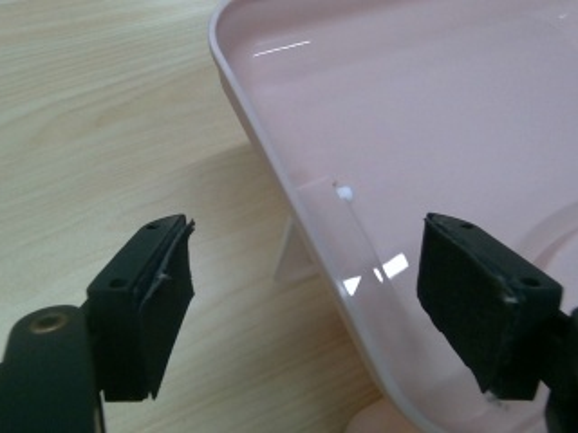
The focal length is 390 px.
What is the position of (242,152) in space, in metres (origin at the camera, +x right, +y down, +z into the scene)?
(-0.028, -0.038, 0.232)

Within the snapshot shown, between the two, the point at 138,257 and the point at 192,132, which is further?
the point at 192,132

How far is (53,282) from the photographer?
190 mm

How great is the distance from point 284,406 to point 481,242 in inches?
5.95

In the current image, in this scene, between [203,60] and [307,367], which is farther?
[203,60]

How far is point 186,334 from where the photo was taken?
0.648 feet

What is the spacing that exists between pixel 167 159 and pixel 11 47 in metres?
0.113

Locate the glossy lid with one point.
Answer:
(463, 136)

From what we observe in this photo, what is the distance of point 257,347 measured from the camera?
20.4cm

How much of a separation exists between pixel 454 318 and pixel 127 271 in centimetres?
7.0

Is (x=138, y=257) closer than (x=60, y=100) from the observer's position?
Yes

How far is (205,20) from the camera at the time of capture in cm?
25.2

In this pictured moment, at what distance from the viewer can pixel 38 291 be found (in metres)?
0.187

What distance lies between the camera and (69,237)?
0.647ft

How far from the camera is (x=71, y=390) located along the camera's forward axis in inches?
1.97

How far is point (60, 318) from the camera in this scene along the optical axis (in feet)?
0.211

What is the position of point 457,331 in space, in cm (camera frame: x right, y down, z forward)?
(3.6, 2.5, 8.7)
